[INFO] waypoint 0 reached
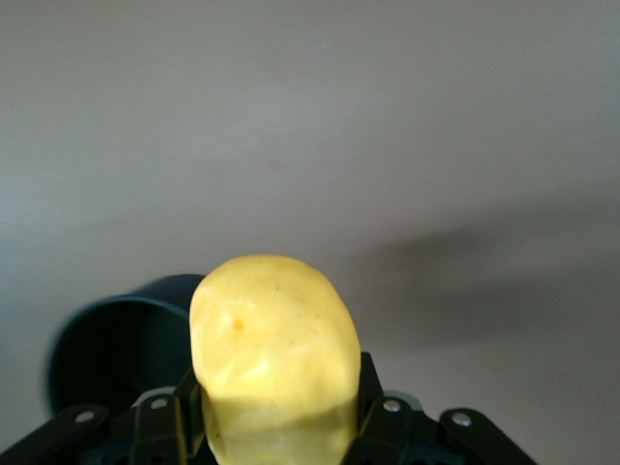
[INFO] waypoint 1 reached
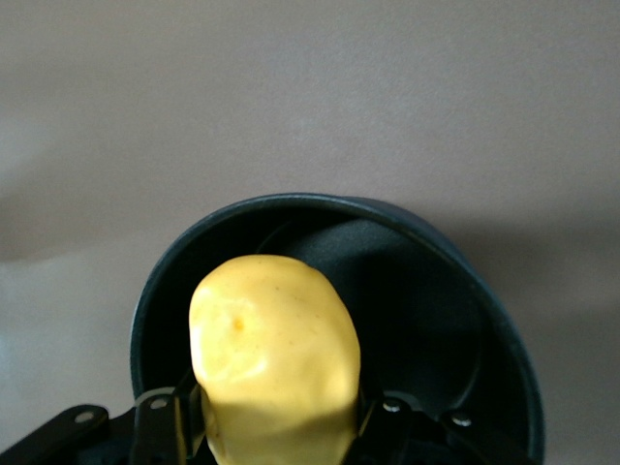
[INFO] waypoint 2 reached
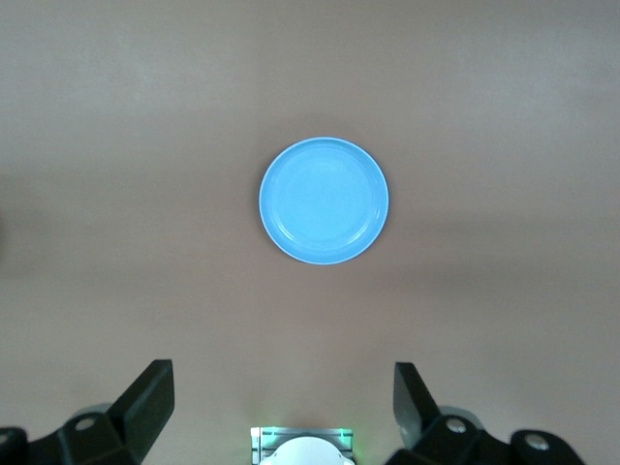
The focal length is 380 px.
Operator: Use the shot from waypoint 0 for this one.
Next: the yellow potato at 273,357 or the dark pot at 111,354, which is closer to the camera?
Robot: The yellow potato
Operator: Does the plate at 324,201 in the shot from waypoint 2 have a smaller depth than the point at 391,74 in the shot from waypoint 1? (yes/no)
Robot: No
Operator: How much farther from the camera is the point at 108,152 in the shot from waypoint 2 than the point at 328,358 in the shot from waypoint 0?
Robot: 45.7 cm
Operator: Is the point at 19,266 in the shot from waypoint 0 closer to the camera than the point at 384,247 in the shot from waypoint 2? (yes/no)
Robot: Yes
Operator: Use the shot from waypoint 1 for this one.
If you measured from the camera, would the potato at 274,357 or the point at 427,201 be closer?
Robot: The potato at 274,357
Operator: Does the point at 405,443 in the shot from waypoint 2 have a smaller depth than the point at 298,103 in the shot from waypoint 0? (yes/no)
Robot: Yes
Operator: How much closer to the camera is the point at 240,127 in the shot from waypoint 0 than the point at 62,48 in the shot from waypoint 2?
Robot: 21.7 cm
